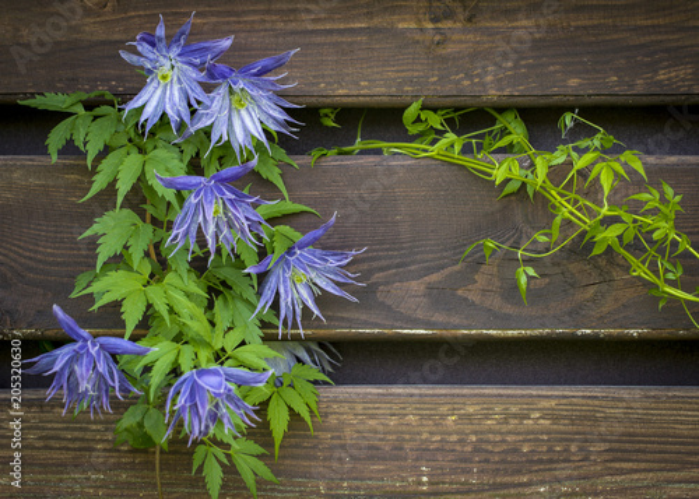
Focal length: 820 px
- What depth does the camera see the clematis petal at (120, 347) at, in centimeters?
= 50.6
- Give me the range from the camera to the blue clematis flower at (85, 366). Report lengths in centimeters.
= 50.4
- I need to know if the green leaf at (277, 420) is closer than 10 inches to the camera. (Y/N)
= N
